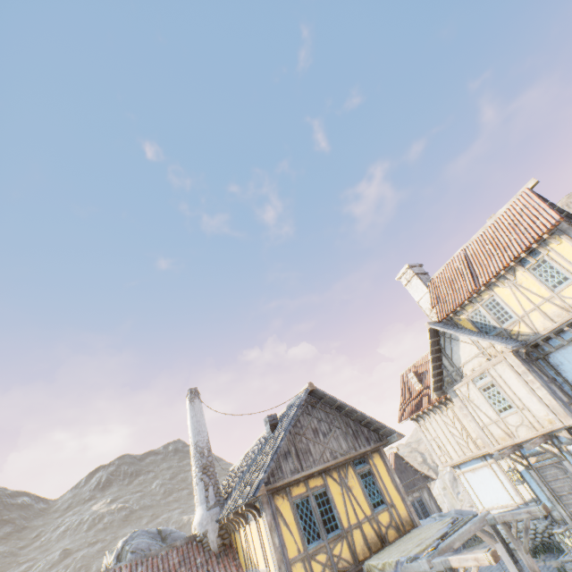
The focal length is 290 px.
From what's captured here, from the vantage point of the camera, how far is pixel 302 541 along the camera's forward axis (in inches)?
363

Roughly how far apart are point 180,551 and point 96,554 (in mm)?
66775

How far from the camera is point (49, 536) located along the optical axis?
6625 centimetres

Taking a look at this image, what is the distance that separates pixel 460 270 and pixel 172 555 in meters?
18.6

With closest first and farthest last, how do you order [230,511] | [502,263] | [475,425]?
[230,511], [502,263], [475,425]

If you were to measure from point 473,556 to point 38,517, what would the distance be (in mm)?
111957

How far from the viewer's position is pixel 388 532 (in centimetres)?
1039

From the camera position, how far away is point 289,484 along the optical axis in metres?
10.2

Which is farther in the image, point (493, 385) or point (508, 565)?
point (493, 385)

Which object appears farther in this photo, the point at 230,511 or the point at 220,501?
the point at 220,501

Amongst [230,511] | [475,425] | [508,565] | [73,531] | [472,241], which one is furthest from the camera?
[73,531]

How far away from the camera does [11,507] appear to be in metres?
75.1

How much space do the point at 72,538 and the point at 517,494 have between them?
8881 centimetres

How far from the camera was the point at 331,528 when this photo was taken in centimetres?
980

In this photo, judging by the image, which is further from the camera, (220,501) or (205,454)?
(205,454)

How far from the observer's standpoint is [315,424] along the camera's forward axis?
11.9 metres

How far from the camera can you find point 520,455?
40.2 feet

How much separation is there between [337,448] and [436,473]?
6039 centimetres

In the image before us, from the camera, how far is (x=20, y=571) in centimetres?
5381

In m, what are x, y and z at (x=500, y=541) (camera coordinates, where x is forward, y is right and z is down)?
(8.46, 6.36, 7.55)

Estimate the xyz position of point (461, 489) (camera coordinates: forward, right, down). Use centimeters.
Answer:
(4238, 2602, 3013)

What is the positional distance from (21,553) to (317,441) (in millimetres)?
90762

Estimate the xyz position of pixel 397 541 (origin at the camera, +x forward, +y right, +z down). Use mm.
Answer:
(9867, 3839, 8803)
